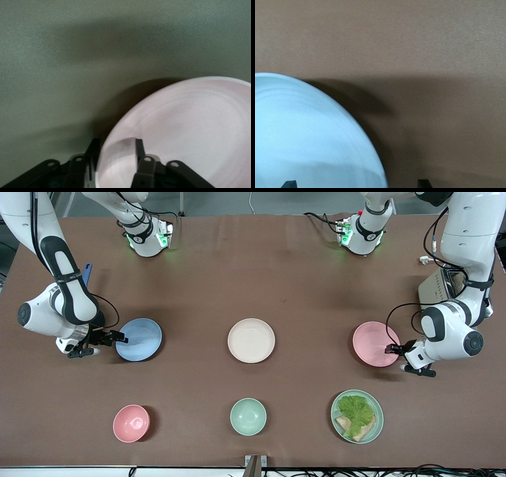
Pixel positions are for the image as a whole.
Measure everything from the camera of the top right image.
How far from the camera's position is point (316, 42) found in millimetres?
181

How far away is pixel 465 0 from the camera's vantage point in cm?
14.9

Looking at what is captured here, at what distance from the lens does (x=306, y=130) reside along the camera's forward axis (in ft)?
0.619

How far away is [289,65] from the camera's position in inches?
7.52

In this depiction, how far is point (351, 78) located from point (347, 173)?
0.267ft

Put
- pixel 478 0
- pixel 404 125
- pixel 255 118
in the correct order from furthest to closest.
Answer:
pixel 255 118 > pixel 404 125 > pixel 478 0

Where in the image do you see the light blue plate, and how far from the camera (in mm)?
(288, 140), 195 mm

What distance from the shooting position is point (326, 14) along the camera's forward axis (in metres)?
0.176

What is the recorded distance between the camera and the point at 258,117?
19.8 cm

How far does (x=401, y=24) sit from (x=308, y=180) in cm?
16.0

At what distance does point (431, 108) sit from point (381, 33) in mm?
69

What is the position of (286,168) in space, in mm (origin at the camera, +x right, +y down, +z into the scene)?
(-91, 72, 200)

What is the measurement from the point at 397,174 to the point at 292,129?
0.336 ft

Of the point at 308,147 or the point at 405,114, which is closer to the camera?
the point at 405,114

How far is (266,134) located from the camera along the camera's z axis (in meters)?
0.201

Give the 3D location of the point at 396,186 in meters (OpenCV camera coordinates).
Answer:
(0.014, 0.078, 0.177)

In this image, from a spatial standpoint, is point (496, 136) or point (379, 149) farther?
point (379, 149)

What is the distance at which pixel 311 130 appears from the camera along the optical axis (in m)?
0.187
